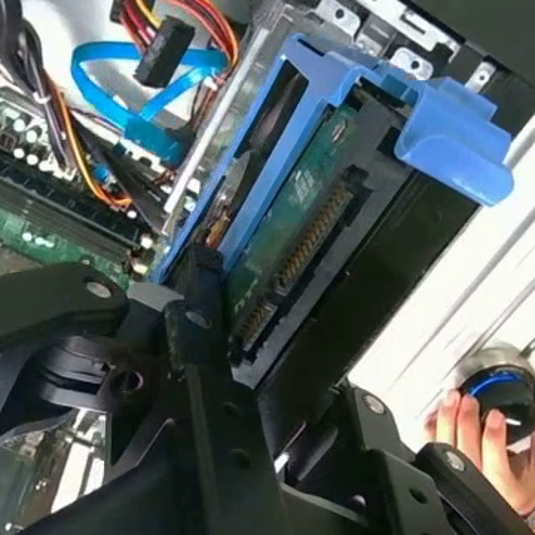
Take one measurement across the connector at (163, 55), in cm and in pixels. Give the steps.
Actual span ≈ 2.4 cm
Endpoints: (147, 85), (182, 21)
Apparent span = √((182 - 147)² + (85 - 21)²) = 73 px
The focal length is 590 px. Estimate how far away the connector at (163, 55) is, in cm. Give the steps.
Distance from the camera = focal length · actual span / apparent span = 590 · 2.4 / 73 = 19.4 cm
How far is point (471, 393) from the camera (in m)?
0.476
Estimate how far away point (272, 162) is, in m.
0.141
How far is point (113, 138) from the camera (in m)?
0.344
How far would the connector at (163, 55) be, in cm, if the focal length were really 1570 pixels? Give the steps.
Distance from the camera = focal length · actual span / apparent span = 1570 · 2.4 / 73 = 51.6 cm
